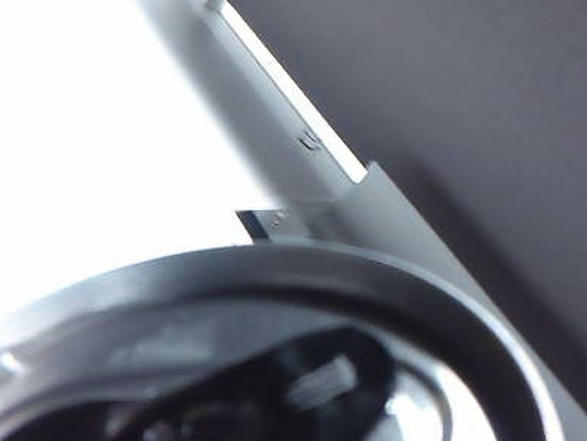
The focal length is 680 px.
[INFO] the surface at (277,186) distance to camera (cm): 50
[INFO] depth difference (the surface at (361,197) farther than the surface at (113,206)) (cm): 8
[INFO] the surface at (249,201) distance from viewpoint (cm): 47
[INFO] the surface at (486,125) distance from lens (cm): 45
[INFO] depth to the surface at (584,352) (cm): 39
